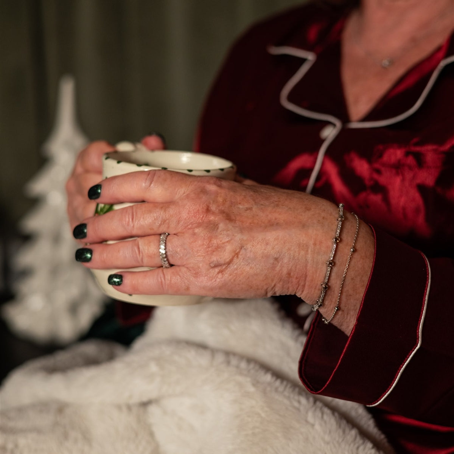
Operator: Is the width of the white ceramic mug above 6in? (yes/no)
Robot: no
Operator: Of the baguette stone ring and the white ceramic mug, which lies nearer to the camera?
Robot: the baguette stone ring
